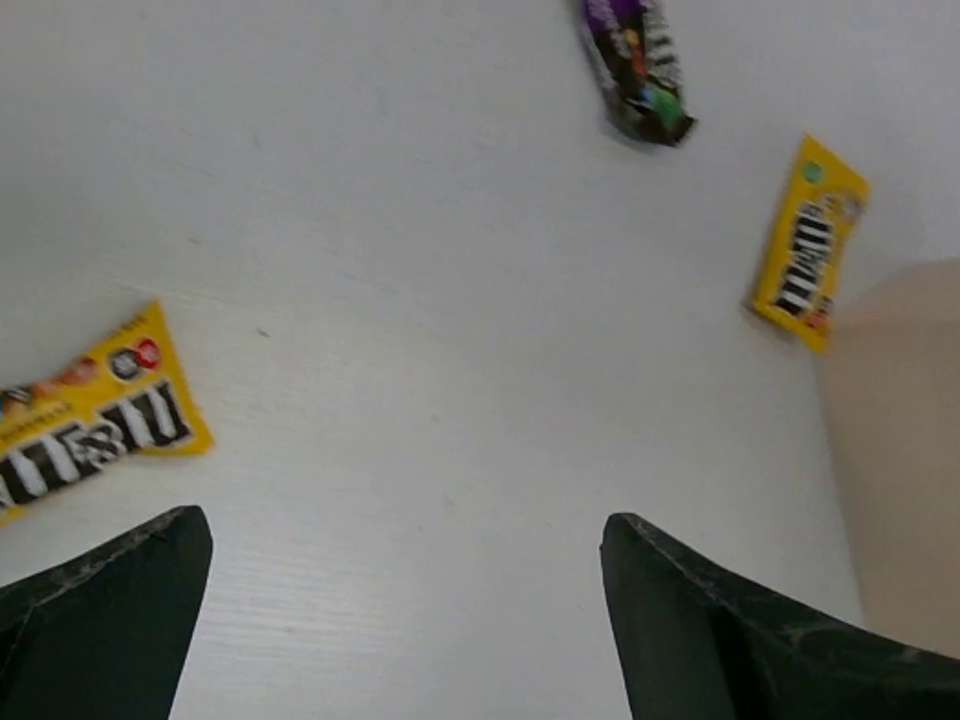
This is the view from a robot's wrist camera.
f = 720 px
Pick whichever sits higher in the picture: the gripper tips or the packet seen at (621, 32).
The packet seen at (621, 32) is higher in the picture.
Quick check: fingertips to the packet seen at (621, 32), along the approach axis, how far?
The packet seen at (621, 32): 326 mm.
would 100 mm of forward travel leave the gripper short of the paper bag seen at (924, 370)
yes
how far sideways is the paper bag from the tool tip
I'd say 311 mm right.
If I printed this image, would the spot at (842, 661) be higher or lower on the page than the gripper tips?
The spot at (842, 661) is lower in the image.
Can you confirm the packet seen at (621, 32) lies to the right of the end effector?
yes
